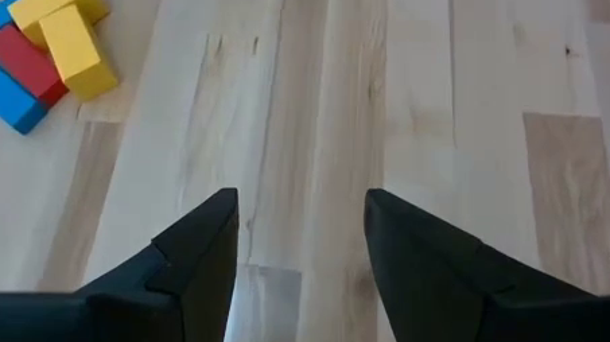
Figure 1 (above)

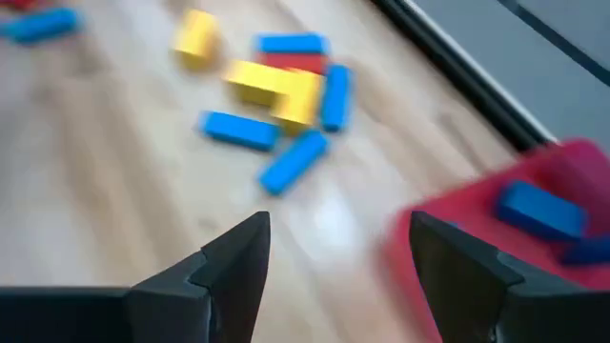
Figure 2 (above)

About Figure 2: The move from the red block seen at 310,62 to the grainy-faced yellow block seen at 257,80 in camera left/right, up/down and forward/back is 53 mm to the left, 28 mm down and 27 mm back.
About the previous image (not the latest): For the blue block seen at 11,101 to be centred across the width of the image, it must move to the right.
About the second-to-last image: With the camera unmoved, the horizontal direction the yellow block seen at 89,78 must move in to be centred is right.
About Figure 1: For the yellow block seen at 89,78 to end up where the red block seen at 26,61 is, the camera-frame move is 54 mm to the left, 15 mm up and 17 mm forward.
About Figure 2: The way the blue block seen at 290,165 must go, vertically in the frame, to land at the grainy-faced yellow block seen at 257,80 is up.
